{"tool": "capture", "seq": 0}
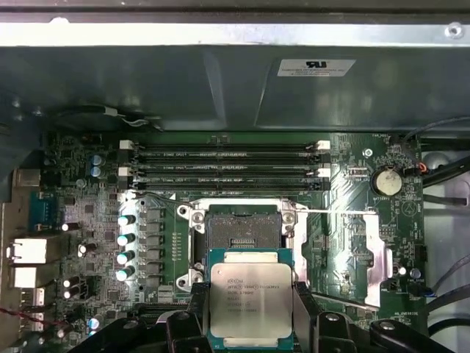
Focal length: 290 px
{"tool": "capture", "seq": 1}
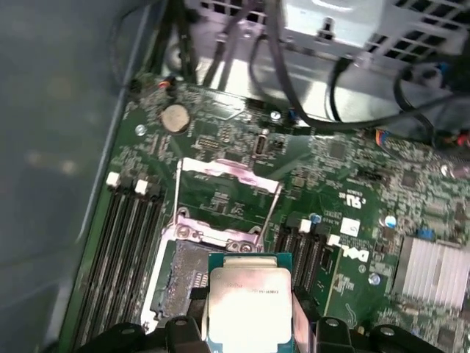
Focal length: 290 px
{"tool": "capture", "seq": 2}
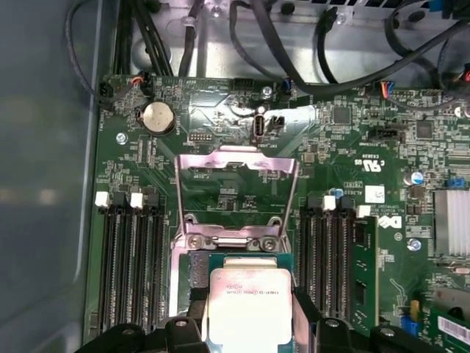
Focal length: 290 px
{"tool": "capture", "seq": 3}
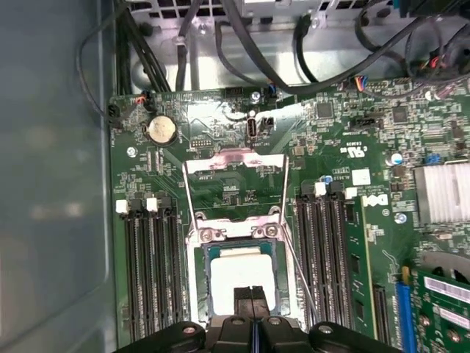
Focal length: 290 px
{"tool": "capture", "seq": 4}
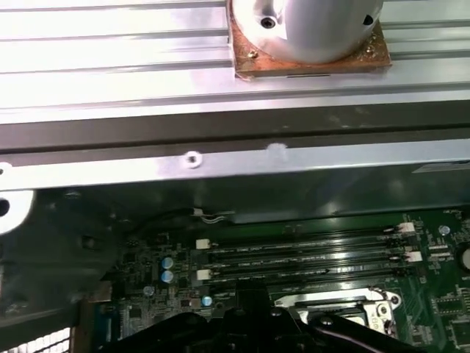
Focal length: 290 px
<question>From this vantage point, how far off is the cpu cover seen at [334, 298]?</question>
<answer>It's roughly 206 millimetres from the lens.</answer>
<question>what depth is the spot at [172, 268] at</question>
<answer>210 millimetres, roughly.</answer>
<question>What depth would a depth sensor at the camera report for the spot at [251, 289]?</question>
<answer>The spot at [251, 289] sits about 135 millimetres away.</answer>
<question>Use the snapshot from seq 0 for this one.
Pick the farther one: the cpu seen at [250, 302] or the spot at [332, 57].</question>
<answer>That's the cpu seen at [250, 302].</answer>
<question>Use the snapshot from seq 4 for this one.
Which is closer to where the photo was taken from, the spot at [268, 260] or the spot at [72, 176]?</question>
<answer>The spot at [72, 176] sits closer.</answer>
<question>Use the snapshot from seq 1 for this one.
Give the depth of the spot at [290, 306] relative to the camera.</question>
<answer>Roughly 148 millimetres from the viewpoint.</answer>
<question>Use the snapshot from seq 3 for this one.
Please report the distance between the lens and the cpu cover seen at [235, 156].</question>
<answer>About 215 millimetres.</answer>
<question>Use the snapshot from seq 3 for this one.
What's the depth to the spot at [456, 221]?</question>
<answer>About 207 millimetres from the camera.</answer>
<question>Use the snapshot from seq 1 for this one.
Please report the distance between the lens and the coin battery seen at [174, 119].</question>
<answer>Close to 212 millimetres.</answer>
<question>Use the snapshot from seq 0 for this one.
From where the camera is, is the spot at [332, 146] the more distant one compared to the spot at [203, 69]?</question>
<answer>yes</answer>
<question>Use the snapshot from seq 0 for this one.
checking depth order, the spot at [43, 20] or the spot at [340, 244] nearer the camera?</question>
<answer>I'd say the spot at [43, 20].</answer>
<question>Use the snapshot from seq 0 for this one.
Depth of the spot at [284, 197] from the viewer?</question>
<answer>Depth: 228 millimetres.</answer>
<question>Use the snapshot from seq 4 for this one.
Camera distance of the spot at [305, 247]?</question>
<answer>Roughly 217 millimetres.</answer>
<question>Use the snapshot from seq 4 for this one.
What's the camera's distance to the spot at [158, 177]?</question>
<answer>That's 77 millimetres.</answer>
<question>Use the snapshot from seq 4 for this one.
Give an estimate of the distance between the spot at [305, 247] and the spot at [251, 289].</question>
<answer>About 94 millimetres.</answer>
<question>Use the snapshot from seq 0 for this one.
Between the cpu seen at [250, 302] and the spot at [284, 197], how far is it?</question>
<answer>Estimated: 98 millimetres.</answer>
